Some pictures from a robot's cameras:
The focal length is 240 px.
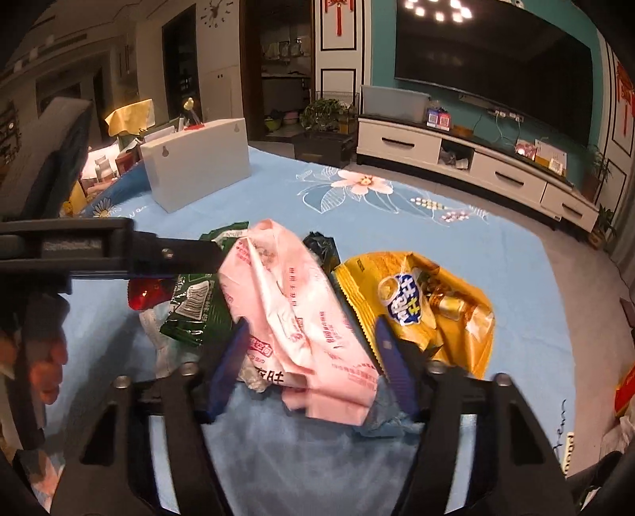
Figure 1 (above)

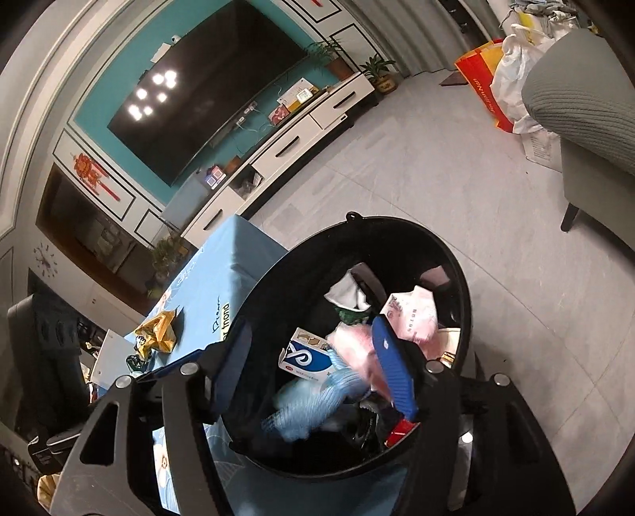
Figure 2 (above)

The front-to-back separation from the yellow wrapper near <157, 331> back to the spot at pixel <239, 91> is 1335 millimeters.
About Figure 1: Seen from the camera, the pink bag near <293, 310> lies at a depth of 123 millimeters.
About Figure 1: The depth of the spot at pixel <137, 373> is 150 millimeters.
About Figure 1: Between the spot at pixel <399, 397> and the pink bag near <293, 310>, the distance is 68 millimeters.
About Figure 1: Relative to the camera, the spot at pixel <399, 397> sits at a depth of 75 millimeters.
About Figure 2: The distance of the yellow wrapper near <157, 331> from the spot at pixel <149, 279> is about 3879 millimeters.
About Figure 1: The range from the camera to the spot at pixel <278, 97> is 3062 millimeters.
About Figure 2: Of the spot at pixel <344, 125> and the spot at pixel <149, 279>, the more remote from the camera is the spot at pixel <149, 279>.
